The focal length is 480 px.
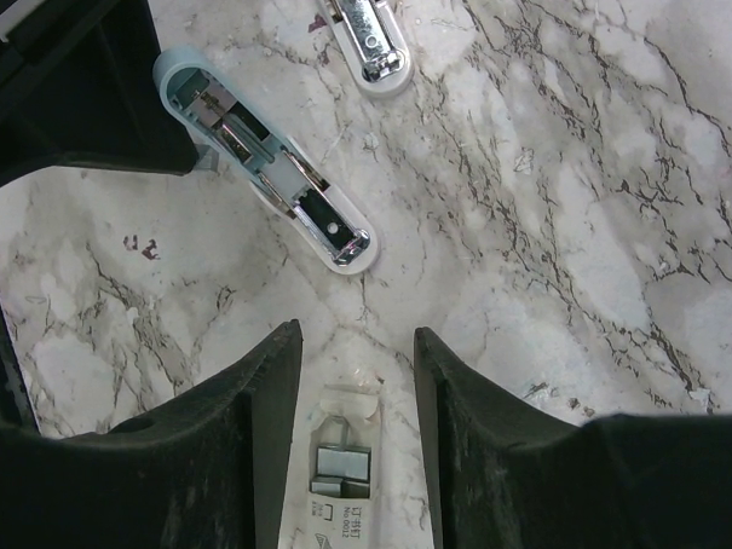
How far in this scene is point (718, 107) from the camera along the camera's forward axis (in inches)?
7.57

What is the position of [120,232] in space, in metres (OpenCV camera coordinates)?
(-0.124, -0.021, 0.241)

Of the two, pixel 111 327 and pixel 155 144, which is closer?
pixel 155 144

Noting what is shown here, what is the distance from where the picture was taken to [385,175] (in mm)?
217

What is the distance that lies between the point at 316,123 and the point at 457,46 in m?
0.073

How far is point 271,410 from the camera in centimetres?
10.8

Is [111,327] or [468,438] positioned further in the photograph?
[111,327]

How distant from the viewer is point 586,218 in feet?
0.662

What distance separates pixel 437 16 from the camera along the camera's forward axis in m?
0.212

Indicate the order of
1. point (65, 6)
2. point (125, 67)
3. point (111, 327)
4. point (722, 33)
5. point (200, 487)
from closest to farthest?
point (200, 487) → point (65, 6) → point (125, 67) → point (722, 33) → point (111, 327)

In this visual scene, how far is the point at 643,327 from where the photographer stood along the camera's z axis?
0.198 m

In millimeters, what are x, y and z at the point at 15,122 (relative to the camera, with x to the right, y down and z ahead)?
(-95, -41, 129)

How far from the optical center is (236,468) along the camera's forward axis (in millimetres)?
82

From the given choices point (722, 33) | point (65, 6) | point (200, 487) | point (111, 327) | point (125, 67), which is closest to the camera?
point (200, 487)

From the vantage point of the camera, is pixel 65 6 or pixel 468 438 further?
pixel 65 6

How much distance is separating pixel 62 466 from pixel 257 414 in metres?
0.055

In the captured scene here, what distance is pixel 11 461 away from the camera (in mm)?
37

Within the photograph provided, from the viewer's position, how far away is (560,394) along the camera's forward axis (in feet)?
0.671

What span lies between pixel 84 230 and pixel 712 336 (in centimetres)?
29.8

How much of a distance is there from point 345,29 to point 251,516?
20.2cm

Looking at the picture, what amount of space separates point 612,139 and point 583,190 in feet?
0.080

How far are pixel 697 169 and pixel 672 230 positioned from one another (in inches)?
1.06

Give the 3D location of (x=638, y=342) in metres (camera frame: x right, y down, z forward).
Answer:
(0.116, 0.029, 0.199)
